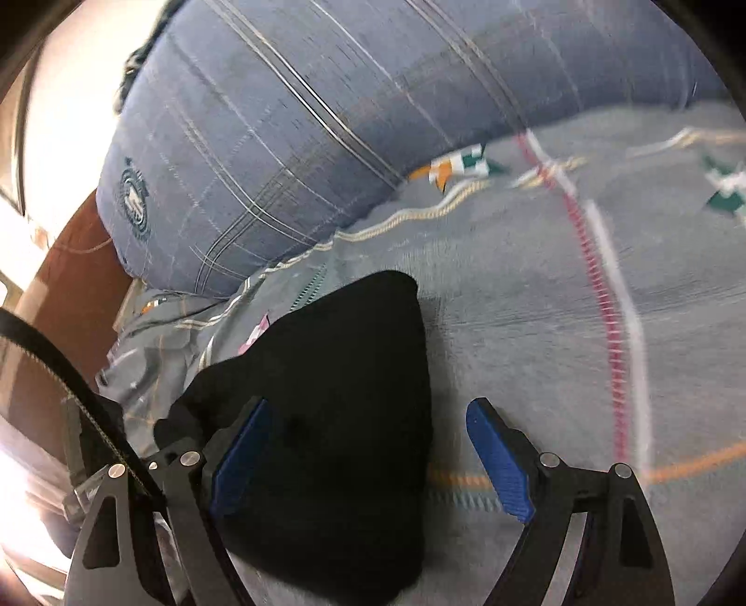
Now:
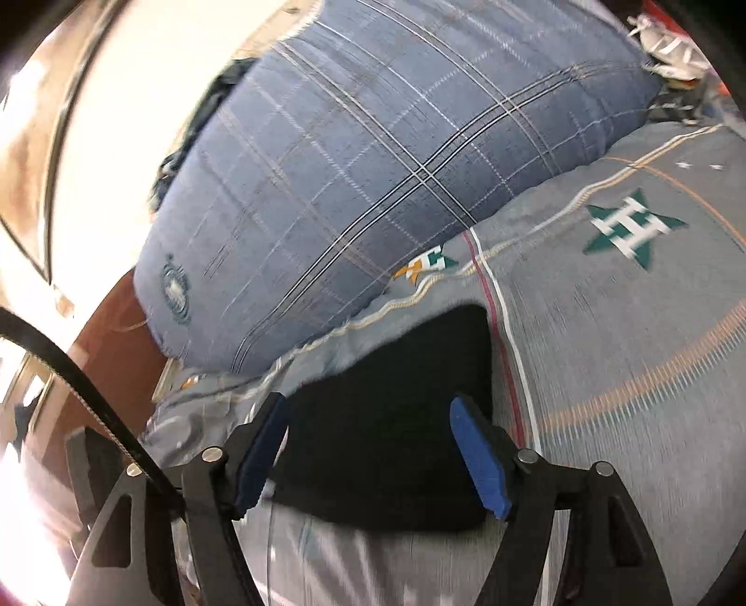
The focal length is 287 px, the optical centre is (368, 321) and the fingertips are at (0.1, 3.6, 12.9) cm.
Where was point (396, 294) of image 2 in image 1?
[410, 202]
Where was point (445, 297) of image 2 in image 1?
[494, 213]
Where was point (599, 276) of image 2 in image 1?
[735, 238]
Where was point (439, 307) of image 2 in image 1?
[484, 225]
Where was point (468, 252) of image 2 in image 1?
[524, 159]
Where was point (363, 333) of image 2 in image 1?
[359, 250]
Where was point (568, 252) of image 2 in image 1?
[686, 196]
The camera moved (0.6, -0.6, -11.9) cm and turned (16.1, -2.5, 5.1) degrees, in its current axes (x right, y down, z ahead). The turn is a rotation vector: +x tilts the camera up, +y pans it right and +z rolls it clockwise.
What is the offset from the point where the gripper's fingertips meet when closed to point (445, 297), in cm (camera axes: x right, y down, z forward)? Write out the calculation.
Match in image 1: (494, 213)
Lens distortion: too large to triangulate
Depth by eye ~ 29.6 cm
Right of the camera ~ 8.1 cm
Down from the camera ~ -2.5 cm
From the fingertips = (right, down, depth) - fingertips = (8.1, -2.5, 29.6) - (0.1, 3.6, 12.9) = (8.0, -6.1, 16.7) cm
Between the fingers? no
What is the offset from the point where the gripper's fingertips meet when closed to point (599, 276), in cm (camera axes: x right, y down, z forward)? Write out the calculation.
Match in image 1: (735, 238)
Lens distortion: too large to triangulate
Depth by eye ~ 16.5 cm
Right of the camera ~ 17.6 cm
Down from the camera ~ -3.4 cm
From the fingertips = (right, down, depth) - fingertips = (17.6, -3.4, 16.5) - (0.1, 3.6, 12.9) = (17.5, -7.0, 3.6) cm
Between the fingers? no
